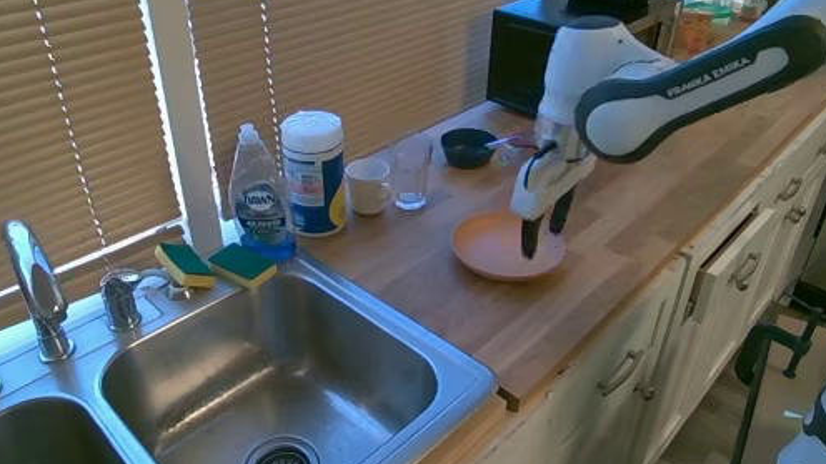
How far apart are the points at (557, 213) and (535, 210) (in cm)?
15.5
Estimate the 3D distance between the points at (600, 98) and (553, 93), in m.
0.119
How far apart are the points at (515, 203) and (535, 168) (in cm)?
5.7
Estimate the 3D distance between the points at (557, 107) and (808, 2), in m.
0.296
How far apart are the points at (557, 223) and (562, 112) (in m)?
0.233
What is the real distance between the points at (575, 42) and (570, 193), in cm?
26.4
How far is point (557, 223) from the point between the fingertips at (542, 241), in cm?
4.2
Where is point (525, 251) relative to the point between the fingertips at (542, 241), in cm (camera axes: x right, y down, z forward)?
-3.4, 1.2, -3.5
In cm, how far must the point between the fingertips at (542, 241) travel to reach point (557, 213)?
5.1
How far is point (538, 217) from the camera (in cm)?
93.2
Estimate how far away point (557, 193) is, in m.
0.931
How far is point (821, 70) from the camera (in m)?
0.653
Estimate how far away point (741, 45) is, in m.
0.662
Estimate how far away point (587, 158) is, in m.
0.974
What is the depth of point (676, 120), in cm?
71.2
